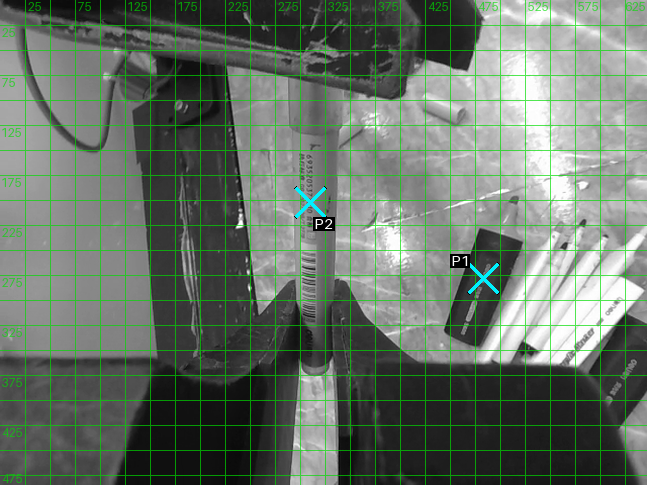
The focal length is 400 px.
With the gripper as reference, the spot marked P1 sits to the right.
